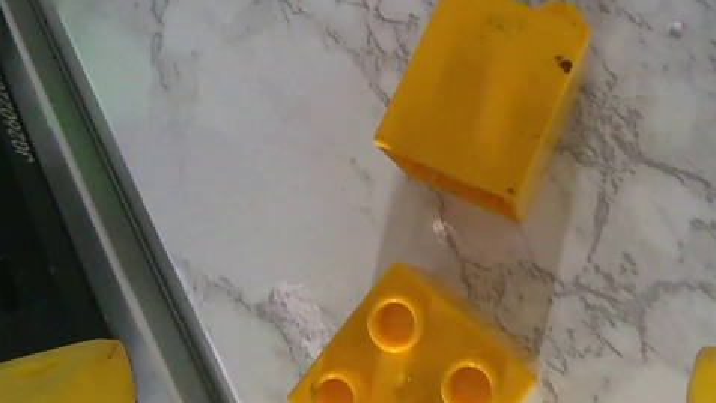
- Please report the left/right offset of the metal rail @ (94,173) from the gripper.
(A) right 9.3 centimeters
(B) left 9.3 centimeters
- B
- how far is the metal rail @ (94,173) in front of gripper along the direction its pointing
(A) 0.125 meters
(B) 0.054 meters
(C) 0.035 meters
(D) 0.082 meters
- D
